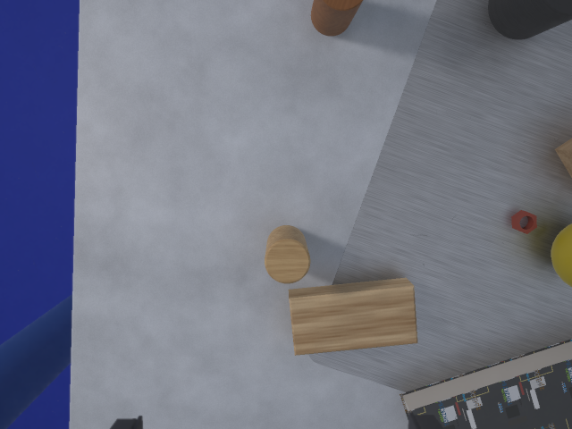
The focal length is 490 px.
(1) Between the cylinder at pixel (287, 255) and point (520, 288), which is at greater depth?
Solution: point (520, 288)
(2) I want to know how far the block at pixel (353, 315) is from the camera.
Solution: approx. 14.8in
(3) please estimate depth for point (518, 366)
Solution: approx. 15.7in
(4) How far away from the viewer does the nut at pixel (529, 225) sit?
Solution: approx. 15.4in
